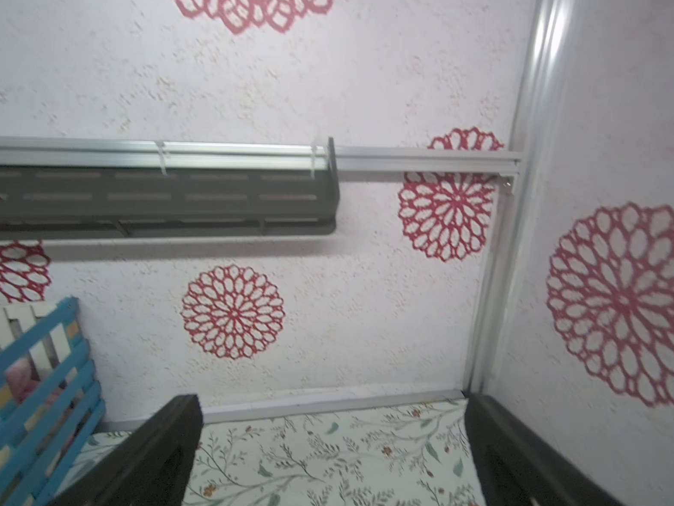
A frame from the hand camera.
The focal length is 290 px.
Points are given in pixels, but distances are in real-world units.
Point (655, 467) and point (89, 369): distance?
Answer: 0.76m
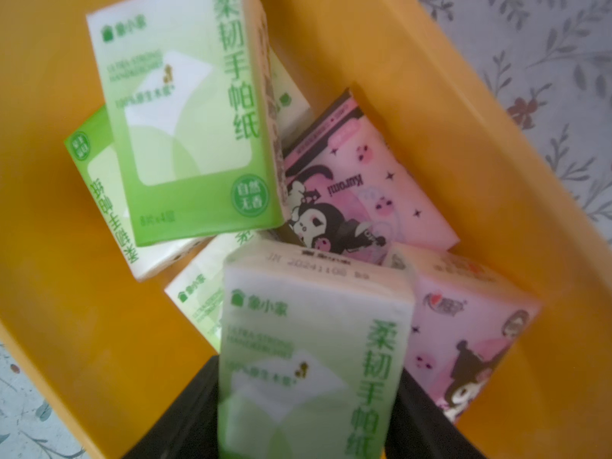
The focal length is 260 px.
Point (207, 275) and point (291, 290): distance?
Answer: 0.06m
